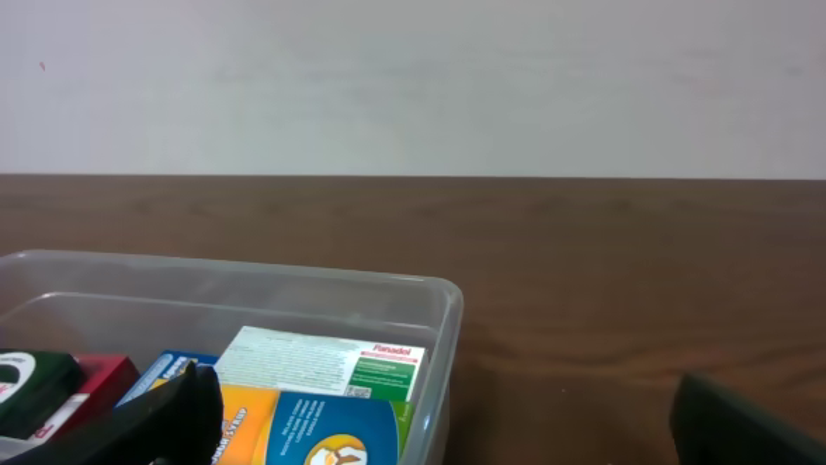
> What is the distance that the fingertips are from the container at [89, 304], in meters?
0.339
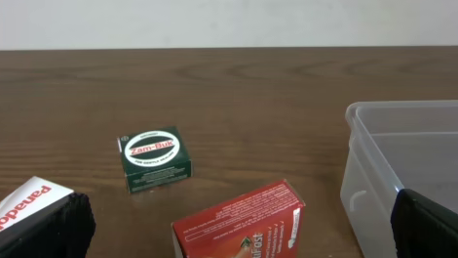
> What is the distance that the fingertips are from the container at [457, 150], in meters?
0.296
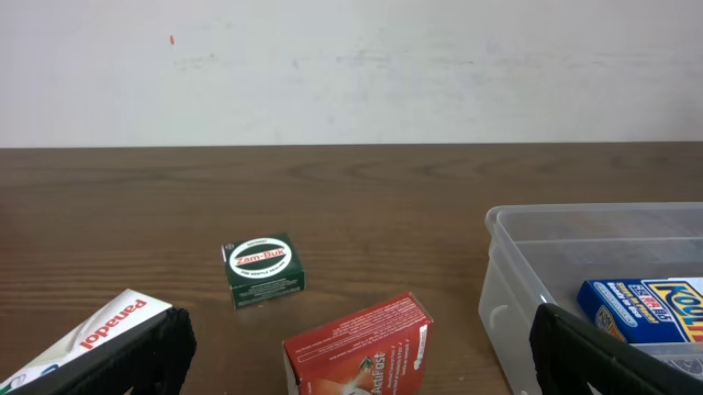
> What is the distance that the fingertips are from the blue box at [648, 311], in meters?
0.294
